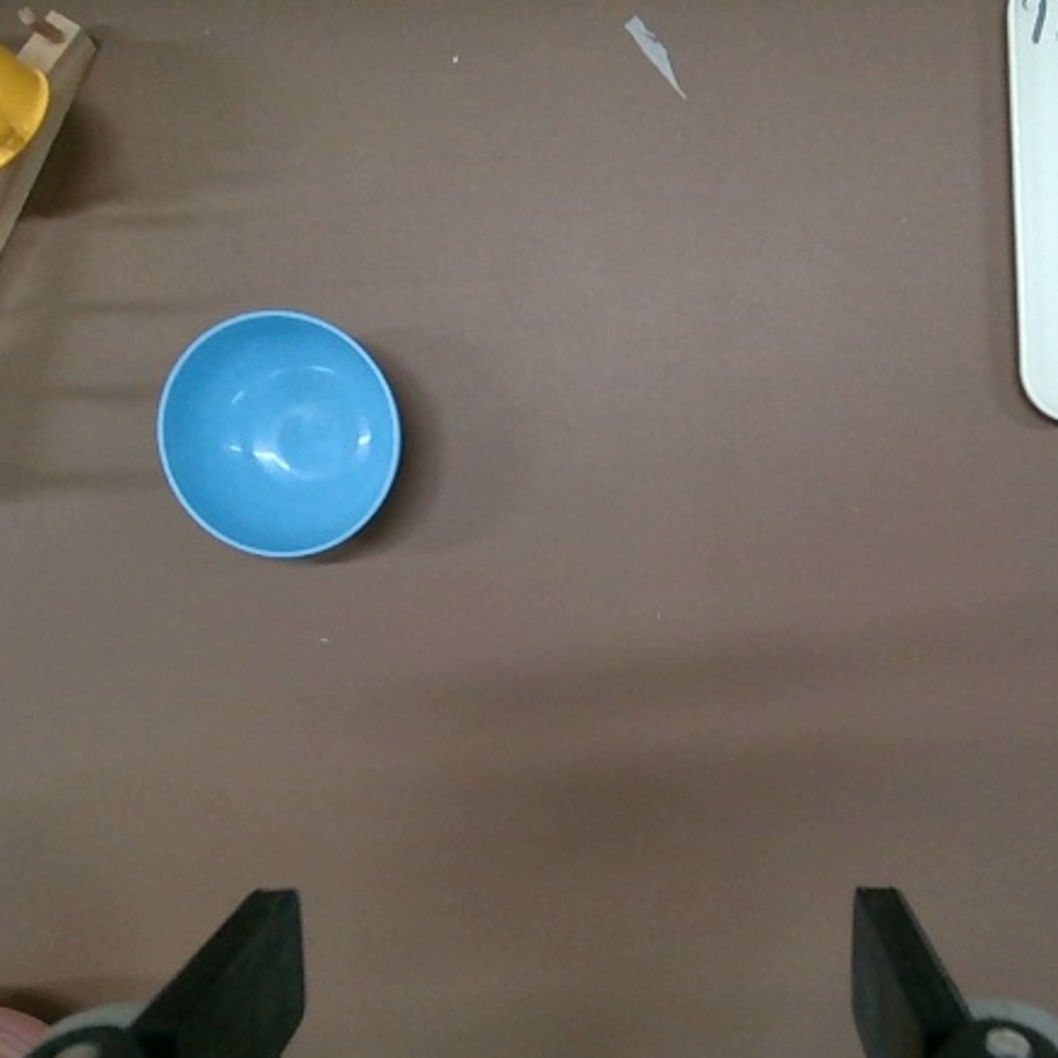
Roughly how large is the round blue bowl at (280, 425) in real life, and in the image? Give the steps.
Real size ≈ 13.4 cm
Opposite edges: (278, 312), (278, 555)
Apparent size = 555 - 312 = 243 px
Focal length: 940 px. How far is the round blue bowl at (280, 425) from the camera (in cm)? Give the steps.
Depth = focal length · real size / apparent size = 940 · 13.4 / 243 = 51.8 cm
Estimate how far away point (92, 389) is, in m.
0.558
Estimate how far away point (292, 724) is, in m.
0.577
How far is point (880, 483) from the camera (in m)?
0.554
